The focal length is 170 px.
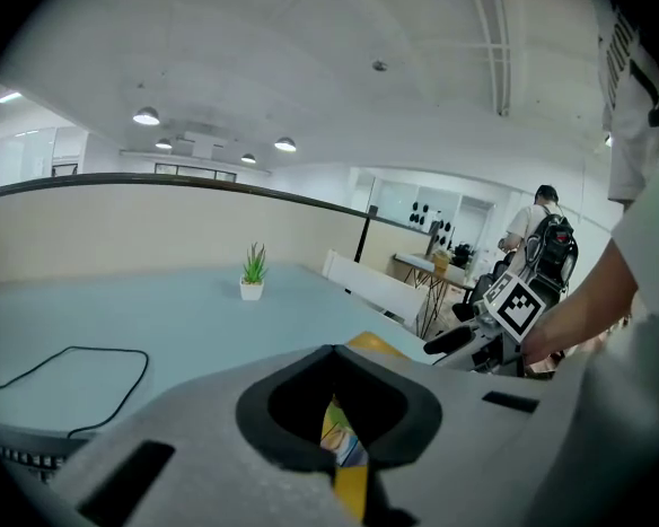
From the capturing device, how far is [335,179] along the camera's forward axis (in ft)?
14.234

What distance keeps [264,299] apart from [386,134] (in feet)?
12.993

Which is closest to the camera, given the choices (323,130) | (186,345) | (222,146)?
(186,345)

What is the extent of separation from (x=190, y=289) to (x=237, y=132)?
6588 mm

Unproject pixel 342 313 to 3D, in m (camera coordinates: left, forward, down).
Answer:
(-0.034, 0.431, 0.130)

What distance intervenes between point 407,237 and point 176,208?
168.5 cm

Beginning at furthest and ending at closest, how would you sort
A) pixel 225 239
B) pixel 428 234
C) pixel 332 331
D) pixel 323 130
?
1. pixel 323 130
2. pixel 428 234
3. pixel 225 239
4. pixel 332 331

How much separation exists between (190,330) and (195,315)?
4.2 cm

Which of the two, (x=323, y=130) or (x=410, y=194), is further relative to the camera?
(x=410, y=194)

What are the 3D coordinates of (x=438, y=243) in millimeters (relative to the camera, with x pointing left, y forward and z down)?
(-3037, 4238, -562)

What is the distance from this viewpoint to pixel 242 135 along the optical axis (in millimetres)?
4631

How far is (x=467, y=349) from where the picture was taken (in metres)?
0.191

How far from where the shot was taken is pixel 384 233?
117.9 centimetres

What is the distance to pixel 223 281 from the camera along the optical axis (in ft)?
1.373

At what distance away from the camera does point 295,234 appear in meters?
0.669

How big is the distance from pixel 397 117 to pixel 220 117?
479.8 cm

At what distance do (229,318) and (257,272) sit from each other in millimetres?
119

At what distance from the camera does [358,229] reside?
960 mm

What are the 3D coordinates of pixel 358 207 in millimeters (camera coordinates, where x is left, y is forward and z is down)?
(-879, 4985, -1729)

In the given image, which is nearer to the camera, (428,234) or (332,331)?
(332,331)

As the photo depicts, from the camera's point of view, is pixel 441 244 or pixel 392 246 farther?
pixel 441 244

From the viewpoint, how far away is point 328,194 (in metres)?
4.570

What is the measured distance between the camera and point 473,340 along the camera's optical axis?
0.642 feet
